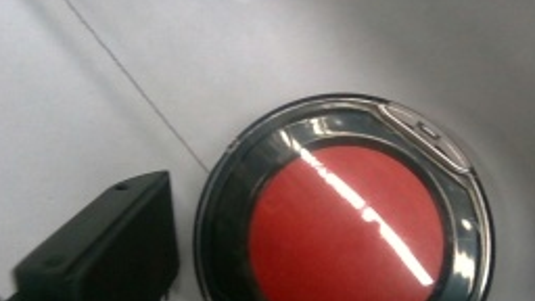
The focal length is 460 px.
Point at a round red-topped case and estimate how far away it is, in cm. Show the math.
Position in the image: (345, 237)
Opposite edges: (195, 245), (492, 245)
Size in pixels = 492 - 195 = 297 px
Actual size ~ 6.2 cm
Depth = focal length * actual size / size in pixels = 460 * 6.2 / 297 = 9.6 cm
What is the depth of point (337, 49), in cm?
11.2
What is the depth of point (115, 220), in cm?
7.2
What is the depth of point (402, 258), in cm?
9.3
